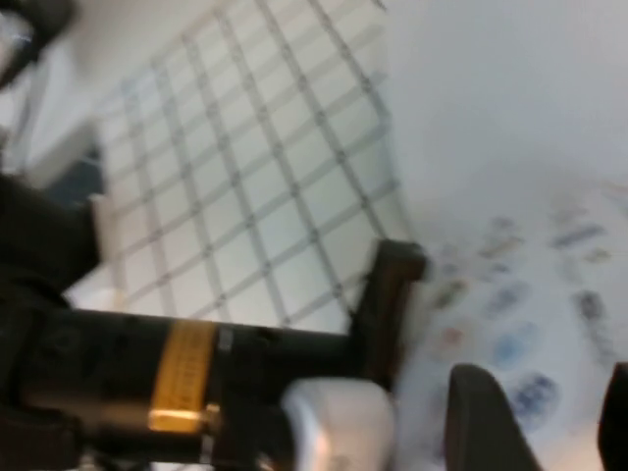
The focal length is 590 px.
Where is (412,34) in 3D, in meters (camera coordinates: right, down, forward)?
(0.073, -0.156, 0.437)

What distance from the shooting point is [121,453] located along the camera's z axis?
207 millimetres

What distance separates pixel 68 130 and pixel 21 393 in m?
0.557

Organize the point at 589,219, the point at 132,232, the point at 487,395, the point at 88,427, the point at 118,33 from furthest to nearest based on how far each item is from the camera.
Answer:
the point at 118,33 → the point at 132,232 → the point at 589,219 → the point at 88,427 → the point at 487,395

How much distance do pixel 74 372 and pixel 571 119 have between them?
0.266 m

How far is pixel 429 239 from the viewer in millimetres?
336

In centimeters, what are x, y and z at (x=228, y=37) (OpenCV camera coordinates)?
(-8.4, -21.0, 59.6)

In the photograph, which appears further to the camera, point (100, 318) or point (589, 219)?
point (589, 219)

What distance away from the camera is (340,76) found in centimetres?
47.7

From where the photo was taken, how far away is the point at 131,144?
0.599 metres

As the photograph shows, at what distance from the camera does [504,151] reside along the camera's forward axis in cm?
32.6

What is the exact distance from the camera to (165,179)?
54.1 centimetres

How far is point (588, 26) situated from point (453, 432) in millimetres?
292

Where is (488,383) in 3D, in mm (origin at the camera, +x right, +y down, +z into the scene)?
(31, 24, 106)

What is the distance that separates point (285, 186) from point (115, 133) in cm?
26.5

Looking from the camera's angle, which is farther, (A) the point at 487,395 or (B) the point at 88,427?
(B) the point at 88,427

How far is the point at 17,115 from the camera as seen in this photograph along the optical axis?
0.786m

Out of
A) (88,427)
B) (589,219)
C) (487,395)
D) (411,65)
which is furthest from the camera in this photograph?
(411,65)

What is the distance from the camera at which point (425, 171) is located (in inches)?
13.57

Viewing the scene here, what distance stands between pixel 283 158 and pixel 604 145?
0.779ft

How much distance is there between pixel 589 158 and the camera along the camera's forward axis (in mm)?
308

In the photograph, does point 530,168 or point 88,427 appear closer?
point 88,427

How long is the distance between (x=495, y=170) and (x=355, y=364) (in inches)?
6.24
